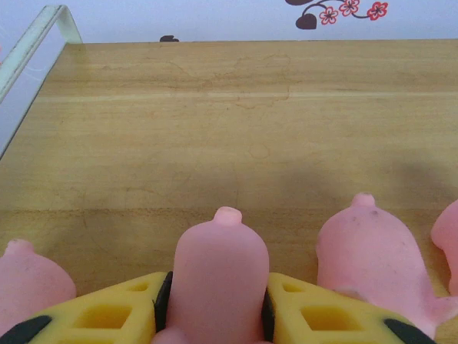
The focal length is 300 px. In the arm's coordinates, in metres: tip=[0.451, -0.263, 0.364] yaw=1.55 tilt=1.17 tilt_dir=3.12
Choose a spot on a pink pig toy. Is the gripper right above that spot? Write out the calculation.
Pink pig toy: pixel (219, 266)
Where the gripper would land: (215, 268)
Error right in the picture ≈ 0.000 m
Error up in the picture ≈ -0.008 m
Picture right, in the arm's axes = (cos(yaw), sin(yaw)) = (cos(1.55), sin(1.55)) = (0.021, 1.000)
Picture up, in the arm's axes = (-sin(yaw), cos(yaw)) = (-1.000, 0.021)
Move = error right × picture right + error up × picture up = 0.000 × (0.021, 1.000) + (-0.008) × (-1.000, 0.021) = (0.008, 0.000) m
New position = tip + move = (0.451, -0.263) + (0.008, 0.000) = (0.459, -0.263) m
Length of the move = √(0.008² + 0.000²) = 0.008 m
Lined up (within 0.02 m)? 0.008 < 0.02, so yes
